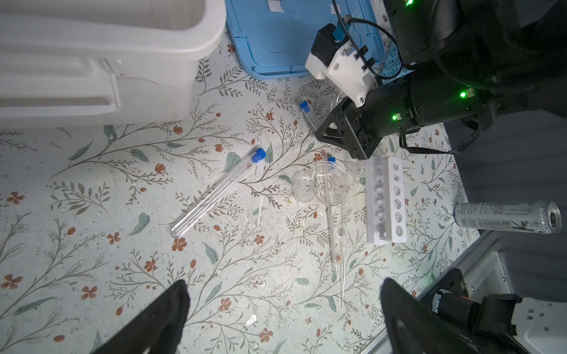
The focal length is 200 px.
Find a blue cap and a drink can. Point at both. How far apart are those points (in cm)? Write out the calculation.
Blue cap: pixel (258, 155), depth ≈ 29.6 cm
Drink can: pixel (516, 218), depth ≈ 38.8 cm
Gap across the image ≈ 50.5 cm
Depth gap = 38.8 - 29.6 = 9.2 cm
Straight-line distance = sqrt(gap across the image^2 + depth gap^2) = sqrt(50.5^2 + 9.2^2) = 51.3 cm
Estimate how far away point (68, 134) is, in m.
0.224
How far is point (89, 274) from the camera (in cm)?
21.5
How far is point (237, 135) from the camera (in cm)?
30.0
